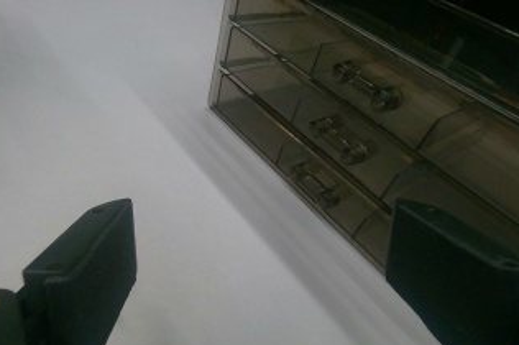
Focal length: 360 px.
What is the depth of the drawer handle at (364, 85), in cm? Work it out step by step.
Real size ~ 3.6 cm
Edges: (333, 67), (398, 106)
Apparent size = sqrt((398 - 333)**2 + (106 - 67)**2) = 76 px
Distance = focal length * real size / apparent size = 360 * 3.6 / 76 = 17.1 cm
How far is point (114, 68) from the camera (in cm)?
30.6
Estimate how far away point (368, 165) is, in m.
0.187
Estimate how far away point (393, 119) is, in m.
0.169
